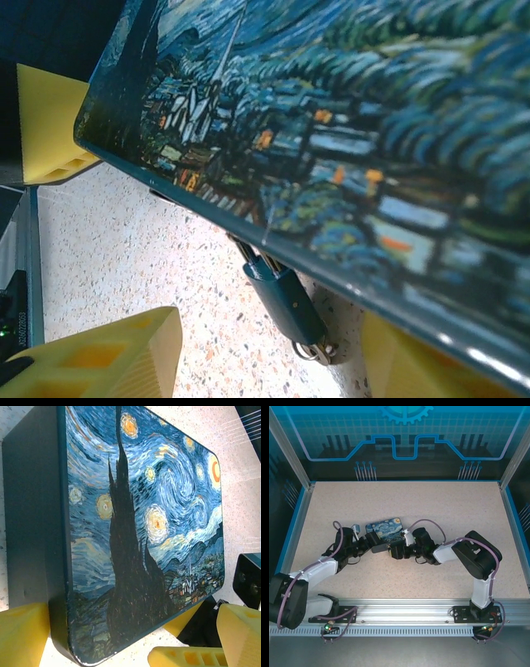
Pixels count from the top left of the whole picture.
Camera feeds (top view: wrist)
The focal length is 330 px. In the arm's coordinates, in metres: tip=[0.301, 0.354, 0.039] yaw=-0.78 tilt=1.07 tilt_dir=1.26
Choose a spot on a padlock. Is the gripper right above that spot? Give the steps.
Padlock: at (280, 297)
Spot straight below the gripper: (281, 324)
Offset right in the picture ≈ 0.005 m
Offset up in the picture ≈ 0.006 m
Picture right, in the arm's axes = (cos(yaw), sin(yaw)) = (cos(-0.78), sin(-0.78)) = (0.711, -0.703)
Picture up, in the arm's axes = (-sin(yaw), cos(yaw)) = (0.703, 0.711)
Move = offset right × picture right + offset up × picture up = 0.005 × (0.711, -0.703) + 0.006 × (0.703, 0.711) = (0.008, 0.001) m
Goal = tip + move = (0.301, 0.354) + (0.008, 0.001) = (0.309, 0.355) m
Length of the move = √(0.008² + 0.001²) = 0.008 m
Lined up (within 0.02 m)? 0.008 < 0.02, so yes
